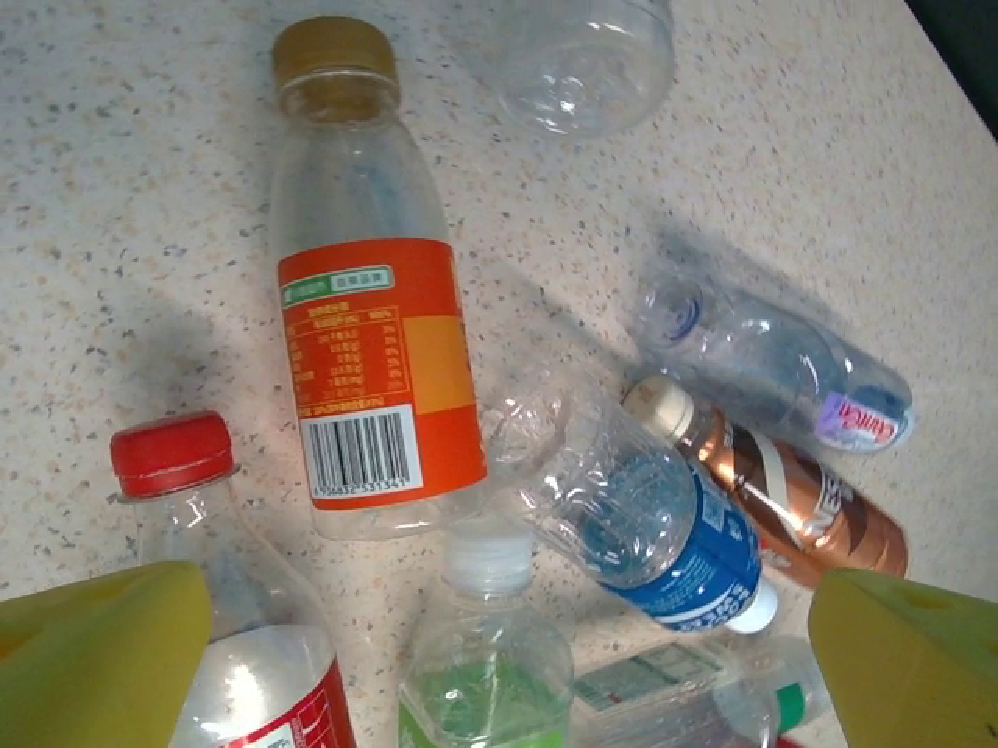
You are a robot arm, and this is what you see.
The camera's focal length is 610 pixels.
Which direction, right or left, would the red-cap bottle at (175, 457) need to go to end up on the other side of the orange-label bottle at (375, 374) as seen by the camera?
Answer: right
Viewing this image upside down (turned, not mirrored), which side of the crushed blue-label bottle at (671, 538) is the orange-label bottle at (375, 374) on, right or left?
Answer: right
If the copper-coloured bottle at (788, 507) and the red-cap bottle at (175, 457) were packed into a tray keeping their left-to-right order from the photo, which end would the copper-coloured bottle at (788, 507) go in, right or left?
Answer: right
